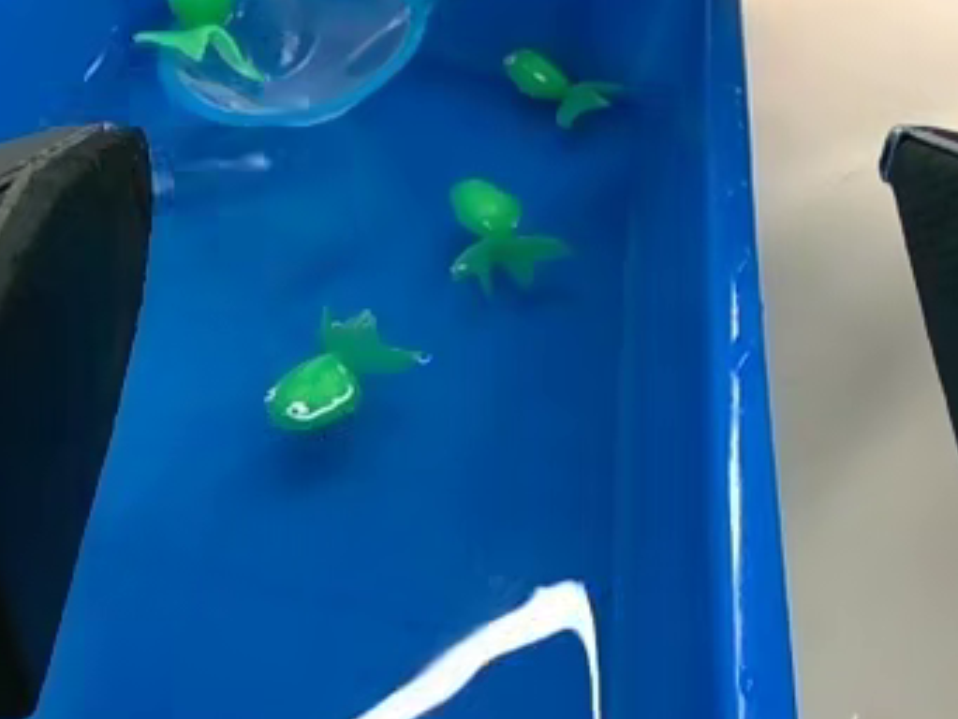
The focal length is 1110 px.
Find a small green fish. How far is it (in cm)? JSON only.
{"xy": [535, 74], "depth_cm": 34.8}
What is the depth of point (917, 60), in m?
0.45
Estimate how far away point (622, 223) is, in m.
0.31
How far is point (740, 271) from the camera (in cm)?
21.4
